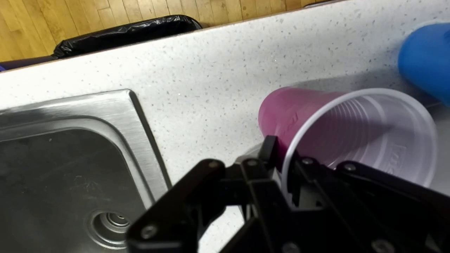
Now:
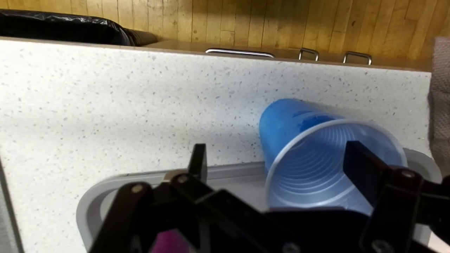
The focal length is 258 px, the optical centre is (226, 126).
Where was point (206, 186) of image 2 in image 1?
on the gripper
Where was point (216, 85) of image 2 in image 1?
[347, 31]
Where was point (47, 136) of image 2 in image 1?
[194, 120]
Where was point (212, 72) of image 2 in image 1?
[342, 19]
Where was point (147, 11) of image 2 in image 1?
[195, 2]
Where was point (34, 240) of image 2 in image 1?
hidden
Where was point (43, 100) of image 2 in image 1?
[187, 88]
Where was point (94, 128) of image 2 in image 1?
[233, 104]
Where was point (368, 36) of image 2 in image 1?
out of view
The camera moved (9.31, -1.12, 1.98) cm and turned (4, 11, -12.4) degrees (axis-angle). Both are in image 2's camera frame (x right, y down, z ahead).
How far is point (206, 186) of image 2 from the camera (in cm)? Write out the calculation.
In image 1: it moves with the camera, so can't triangulate
Depth by eye ≈ 11.0 cm
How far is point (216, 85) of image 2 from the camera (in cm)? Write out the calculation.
In image 1: (347, 31)
Lens distortion: small
Corrected for the turn = (347, 31) rotated by (-4, -11, 12.4) degrees = (303, 77)
Shift in x = 303 − 216 = 87 px
Pixels from centre = 303 − 226 = 77 px
Depth = (focal length × move right − pixels from centre × move ahead) / shift = (258 × 9.31 − 77 × 1.98) / 87 = (2401.98 − 152.46) / 87 = 2249.52 / 87 = 25.9 cm
